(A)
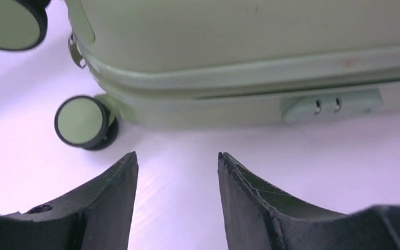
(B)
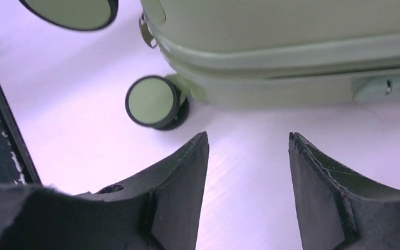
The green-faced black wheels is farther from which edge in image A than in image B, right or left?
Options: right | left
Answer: right
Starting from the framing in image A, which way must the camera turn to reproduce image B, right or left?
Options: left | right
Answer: left
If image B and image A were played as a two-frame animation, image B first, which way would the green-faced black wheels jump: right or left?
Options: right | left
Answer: left
